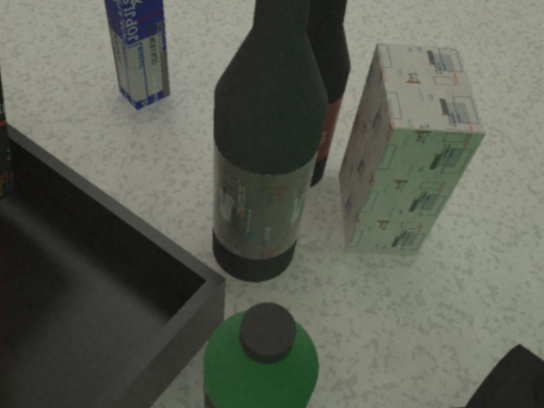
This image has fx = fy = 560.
| camera proximity the box at (406, 148) vs the bottle at (268, 123) | The bottle |
| direct distance the bottle at (268, 123)–the box at (406, 148) | 12 centimetres |
| Distance (pixel (259, 70), pixel (348, 208)) | 22 centimetres |
| Euclidean pixel (311, 355)–pixel (126, 248) | 21 centimetres |
